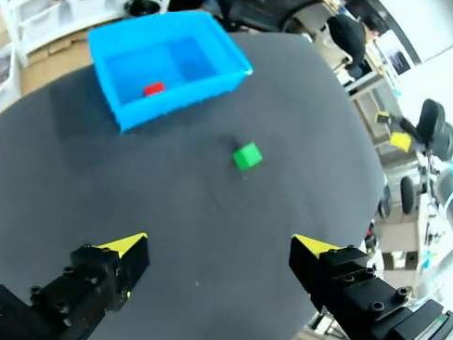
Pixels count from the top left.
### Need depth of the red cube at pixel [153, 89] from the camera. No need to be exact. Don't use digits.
Ten inches

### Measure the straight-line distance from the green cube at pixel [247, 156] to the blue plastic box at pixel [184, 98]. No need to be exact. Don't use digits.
Five inches

